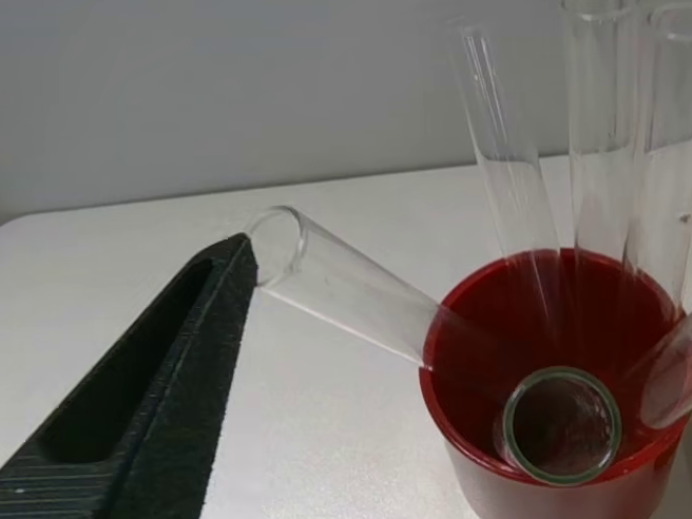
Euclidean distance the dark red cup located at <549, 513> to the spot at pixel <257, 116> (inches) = 10.6
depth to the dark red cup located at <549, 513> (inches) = 7.5
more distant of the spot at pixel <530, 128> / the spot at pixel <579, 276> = spot at pixel <530, 128>
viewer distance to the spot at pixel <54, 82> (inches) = 15.3
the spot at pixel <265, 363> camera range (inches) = 13.3
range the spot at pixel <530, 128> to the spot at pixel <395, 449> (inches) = 7.5
